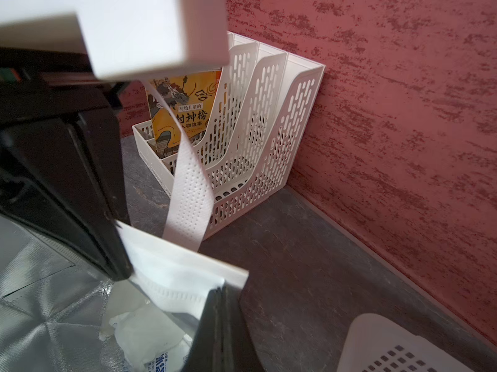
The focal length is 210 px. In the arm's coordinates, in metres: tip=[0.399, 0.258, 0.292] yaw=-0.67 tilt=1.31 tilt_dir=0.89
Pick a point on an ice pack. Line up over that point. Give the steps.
Ice pack: pixel (151, 343)
Going straight down, the gripper lands at: (220, 301)
Gap right in the image ≈ -0.080 m
Gap up in the image ≈ 0.036 m (measured parallel to the ground, though from here the point appears below the landing spot)
Image right, in the arm's axes = (cos(yaw), sin(yaw)) = (cos(-0.67), sin(-0.67)) = (0.784, -0.621)
Image up, in the arm's axes = (-sin(yaw), cos(yaw)) = (0.621, 0.784)
Move = gap right × image right + gap up × image up = -0.080 × (0.784, -0.621) + 0.036 × (0.621, 0.784) = (-0.040, 0.078) m
Goal = tip + move = (0.399, 0.258) + (-0.040, 0.078) = (0.359, 0.336) m
Length of the move = √((-0.040)² + 0.078²) = 0.088 m
Already lined up (within 0.02 m)? 0.088 ≥ 0.02, so no
